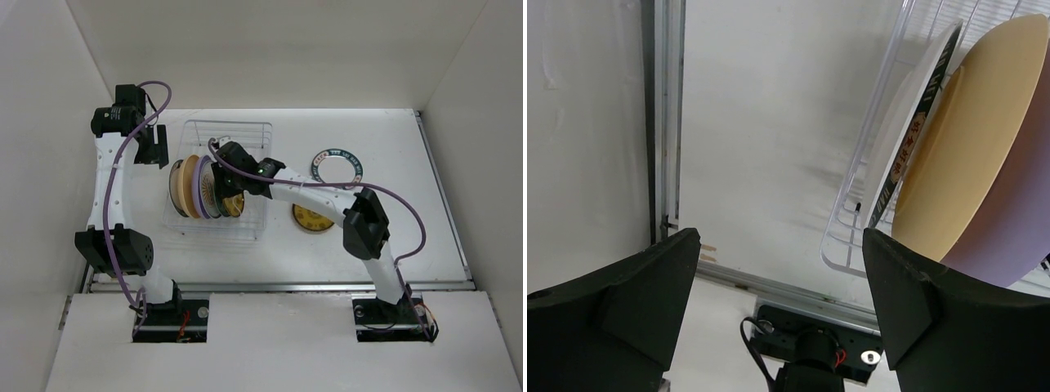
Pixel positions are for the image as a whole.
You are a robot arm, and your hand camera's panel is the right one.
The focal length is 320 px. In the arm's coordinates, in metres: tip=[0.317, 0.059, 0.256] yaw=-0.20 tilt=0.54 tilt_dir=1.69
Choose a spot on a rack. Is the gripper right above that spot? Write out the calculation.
Rack: at (854, 221)
Spot straight below the gripper: (825, 136)
Offset right in the picture ≈ 0.039 m
Offset up in the picture ≈ -0.107 m
Picture right, in the arm's axes = (cos(yaw), sin(yaw)) = (cos(-0.20), sin(-0.20)) = (0.980, -0.199)
Picture up, in the arm's axes = (-sin(yaw), cos(yaw)) = (0.199, 0.980)
Move = offset right * picture right + offset up * picture up = 0.039 * (0.980, -0.199) + (-0.107) * (0.199, 0.980) = (0.017, -0.113) m
Goal = tip + move = (0.317, 0.059) + (0.017, -0.113) = (0.334, -0.054) m
Distance to move = sqrt(0.017^2 + (-0.113)^2) = 0.114 m
Lined up (within 0.02 m)? 0.114 >= 0.02, so no
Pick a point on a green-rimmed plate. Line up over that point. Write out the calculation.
Green-rimmed plate: at (908, 143)
Spot straight below the gripper: (825, 136)
Offset right in the picture ≈ 0.066 m
Offset up in the picture ≈ 0.029 m (measured parallel to the ground, though from here the point appears below the landing spot)
Picture right, in the arm's axes = (cos(yaw), sin(yaw)) = (cos(-0.20), sin(-0.20)) = (0.980, -0.199)
Picture up, in the arm's axes = (-sin(yaw), cos(yaw)) = (0.199, 0.980)
Move = offset right * picture right + offset up * picture up = 0.066 * (0.980, -0.199) + 0.029 * (0.199, 0.980) = (0.070, 0.015) m
Goal = tip + move = (0.317, 0.059) + (0.070, 0.015) = (0.387, 0.074) m
Distance to move = sqrt(0.070^2 + 0.015^2) = 0.072 m
Lined up to begin with (within 0.02 m)? 0.072 >= 0.02, so no
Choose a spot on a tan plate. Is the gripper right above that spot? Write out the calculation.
Tan plate: at (968, 139)
Spot straight below the gripper: (825, 136)
Offset right in the picture ≈ 0.095 m
Offset up in the picture ≈ 0.036 m
Picture right, in the arm's axes = (cos(yaw), sin(yaw)) = (cos(-0.20), sin(-0.20)) = (0.980, -0.199)
Picture up, in the arm's axes = (-sin(yaw), cos(yaw)) = (0.199, 0.980)
Move = offset right * picture right + offset up * picture up = 0.095 * (0.980, -0.199) + 0.036 * (0.199, 0.980) = (0.100, 0.016) m
Goal = tip + move = (0.317, 0.059) + (0.100, 0.016) = (0.417, 0.075) m
Distance to move = sqrt(0.100^2 + 0.016^2) = 0.101 m
Lined up (within 0.02 m)? 0.101 >= 0.02, so no
